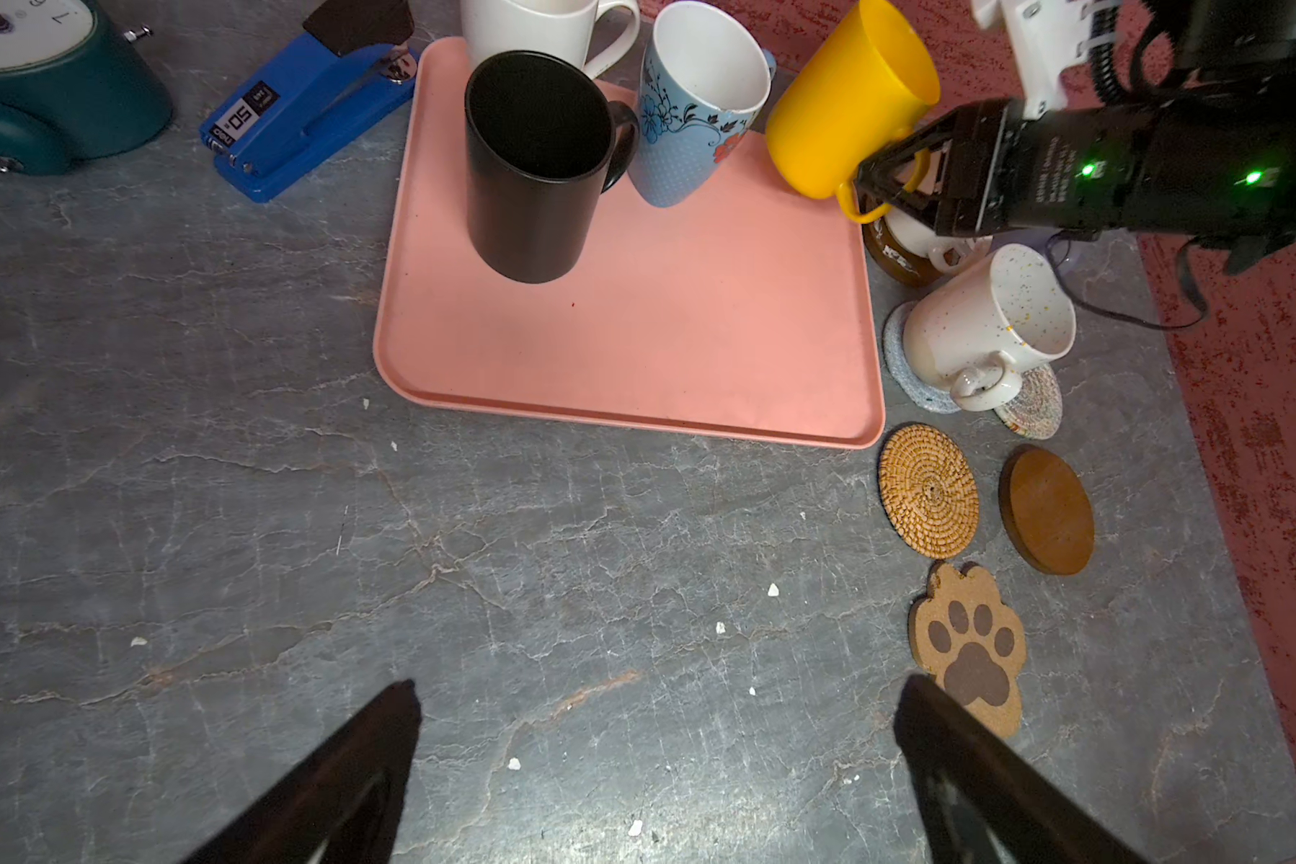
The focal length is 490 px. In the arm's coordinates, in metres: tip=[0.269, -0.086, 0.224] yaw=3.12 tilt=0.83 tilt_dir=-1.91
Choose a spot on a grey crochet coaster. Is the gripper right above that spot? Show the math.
Grey crochet coaster: at (899, 358)
Going straight down, the gripper lands at: (533, 632)
Gap right in the image ≈ 0.309 m
Gap up in the image ≈ 0.211 m
Image right, in the arm's axes = (cos(yaw), sin(yaw)) = (cos(3.12), sin(3.12)) = (-1.000, 0.022)
Image up, in the arm's axes = (-sin(yaw), cos(yaw)) = (-0.022, -1.000)
Move = gap right × image right + gap up × image up = 0.309 × (-1.000, 0.022) + 0.211 × (-0.022, -1.000) = (-0.314, -0.204) m
Goal = tip + move = (0.269, -0.086) + (-0.314, -0.204) = (-0.045, -0.290) m
Distance to move = √((-0.314)² + (-0.204)²) = 0.374 m
Lined up (within 0.02 m)? 0.374 ≥ 0.02, so no
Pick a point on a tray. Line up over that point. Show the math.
Tray: at (646, 336)
Going straight down, the gripper lands at: (533, 632)
Gap right in the image ≈ 0.067 m
Gap up in the image ≈ 0.191 m
Image right, in the arm's axes = (cos(yaw), sin(yaw)) = (cos(3.12), sin(3.12)) = (-1.000, 0.022)
Image up, in the arm's axes = (-sin(yaw), cos(yaw)) = (-0.022, -1.000)
Move = gap right × image right + gap up × image up = 0.067 × (-1.000, 0.022) + 0.191 × (-0.022, -1.000) = (-0.071, -0.190) m
Goal = tip + move = (0.269, -0.086) + (-0.071, -0.190) = (0.198, -0.276) m
Distance to move = √((-0.071)² + (-0.190)²) = 0.203 m
Lined up to begin with (within 0.02 m)? 0.203 ≥ 0.02, so no
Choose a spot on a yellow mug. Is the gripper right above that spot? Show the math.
Yellow mug: at (848, 97)
Going straight down, the gripper lands at: (533, 632)
Gap right in the image ≈ 0.170 m
Gap up in the image ≈ 0.317 m
Image right, in the arm's axes = (cos(yaw), sin(yaw)) = (cos(3.12), sin(3.12)) = (-1.000, 0.022)
Image up, in the arm's axes = (-sin(yaw), cos(yaw)) = (-0.022, -1.000)
Move = gap right × image right + gap up × image up = 0.170 × (-1.000, 0.022) + 0.317 × (-0.022, -1.000) = (-0.177, -0.313) m
Goal = tip + move = (0.269, -0.086) + (-0.177, -0.313) = (0.092, -0.399) m
Distance to move = √((-0.177)² + (-0.313)²) = 0.360 m
Lined up (within 0.02 m)? 0.360 ≥ 0.02, so no
